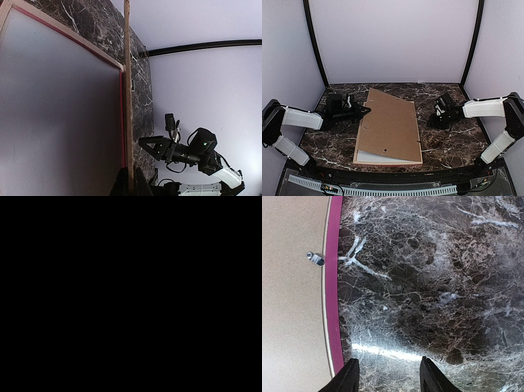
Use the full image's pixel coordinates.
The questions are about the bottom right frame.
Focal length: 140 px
Question: In end-effector terms, how much left/right and up/down until the tool tip points at the small metal clip at (x=315, y=258)? (in millimetres) No need to be exact.
Answer: left 76; up 66

Question: What is the projected distance from the fingertips to the small metal clip at (x=315, y=258) along the approach direction? (in millimetres) No need to be exact.
Answer: 67

